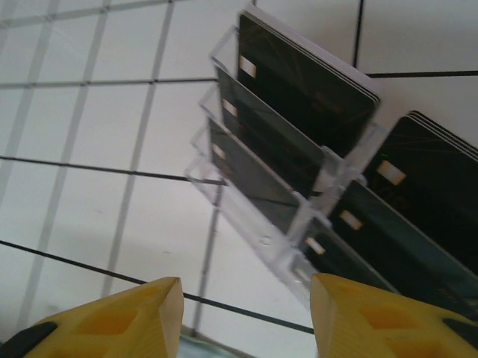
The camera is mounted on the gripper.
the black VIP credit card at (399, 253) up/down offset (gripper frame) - Down: 2 centimeters.
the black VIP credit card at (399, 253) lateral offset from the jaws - Right: 7 centimeters.
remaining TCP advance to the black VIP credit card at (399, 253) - 4 centimeters.
